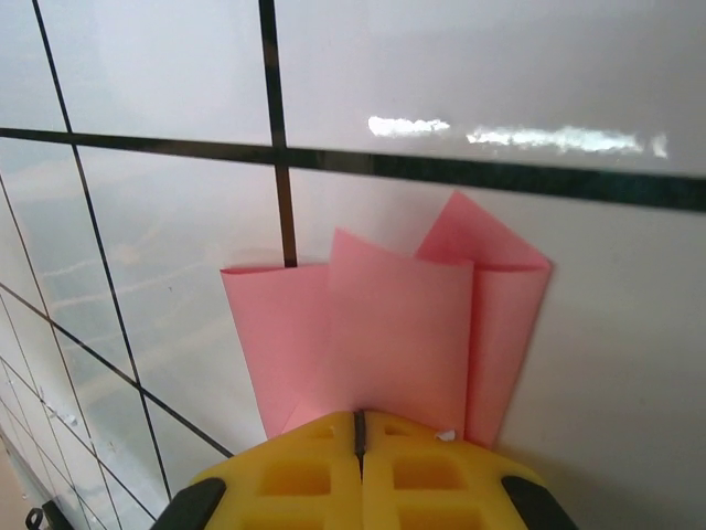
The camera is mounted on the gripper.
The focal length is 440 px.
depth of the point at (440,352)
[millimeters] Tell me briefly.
From where the picture was taken, the point at (440,352) is about 74 millimeters away.
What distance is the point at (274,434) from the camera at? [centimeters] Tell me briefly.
The point at (274,434) appears at a camera distance of 11.6 centimeters.
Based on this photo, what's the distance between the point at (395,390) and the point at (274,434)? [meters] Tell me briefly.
The distance from the point at (395,390) to the point at (274,434) is 0.049 meters.
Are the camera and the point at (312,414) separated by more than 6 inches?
No.
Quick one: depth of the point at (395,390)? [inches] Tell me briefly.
The camera is separated from the point at (395,390) by 3.3 inches.
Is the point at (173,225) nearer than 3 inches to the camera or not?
No.
